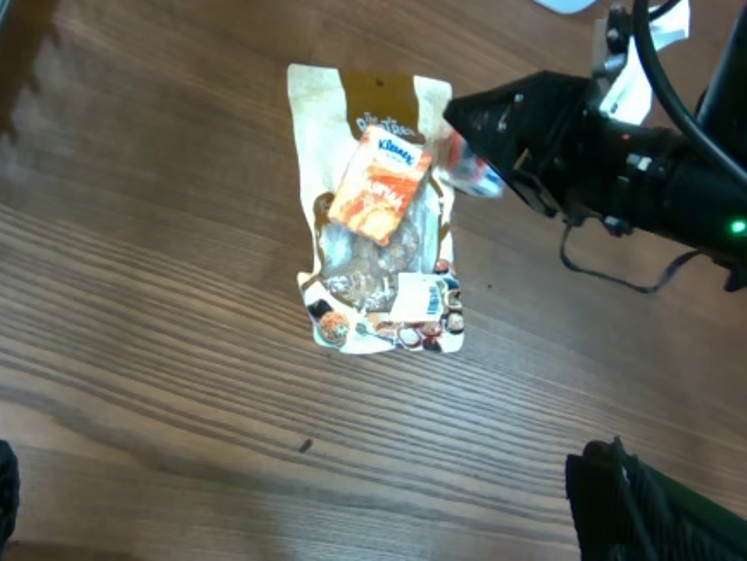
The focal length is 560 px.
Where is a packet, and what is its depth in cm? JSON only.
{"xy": [382, 285], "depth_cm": 43.4}
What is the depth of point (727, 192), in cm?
27.9
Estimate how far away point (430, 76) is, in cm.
47.7
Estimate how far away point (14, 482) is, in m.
0.095
